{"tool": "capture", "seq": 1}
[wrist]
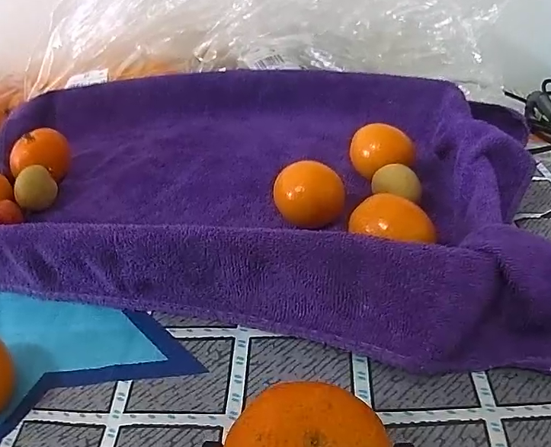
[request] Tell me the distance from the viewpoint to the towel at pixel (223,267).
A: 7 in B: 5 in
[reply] A
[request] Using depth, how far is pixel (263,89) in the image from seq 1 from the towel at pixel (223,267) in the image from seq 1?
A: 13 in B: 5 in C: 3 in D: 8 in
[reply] D
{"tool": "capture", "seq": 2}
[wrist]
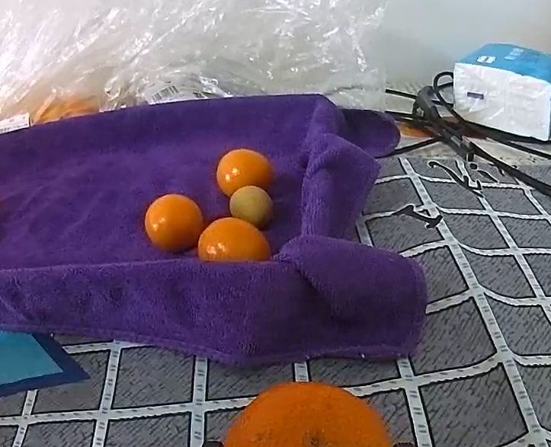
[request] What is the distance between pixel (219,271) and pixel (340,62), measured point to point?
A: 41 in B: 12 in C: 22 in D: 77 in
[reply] B
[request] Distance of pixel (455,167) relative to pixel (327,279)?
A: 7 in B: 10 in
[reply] A
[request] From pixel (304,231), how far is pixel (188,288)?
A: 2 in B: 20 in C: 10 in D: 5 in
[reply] A
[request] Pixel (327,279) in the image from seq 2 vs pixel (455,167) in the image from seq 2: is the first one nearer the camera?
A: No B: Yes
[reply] B
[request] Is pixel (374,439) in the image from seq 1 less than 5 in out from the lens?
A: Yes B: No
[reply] A
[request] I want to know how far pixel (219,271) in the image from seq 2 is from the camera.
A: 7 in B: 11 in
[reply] A
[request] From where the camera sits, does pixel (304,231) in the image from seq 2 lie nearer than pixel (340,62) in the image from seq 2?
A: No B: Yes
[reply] B
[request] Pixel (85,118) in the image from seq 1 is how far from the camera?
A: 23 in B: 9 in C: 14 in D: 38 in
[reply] C
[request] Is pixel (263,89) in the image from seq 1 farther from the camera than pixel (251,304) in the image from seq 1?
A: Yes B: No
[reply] A
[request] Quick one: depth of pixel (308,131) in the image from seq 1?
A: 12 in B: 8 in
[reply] A
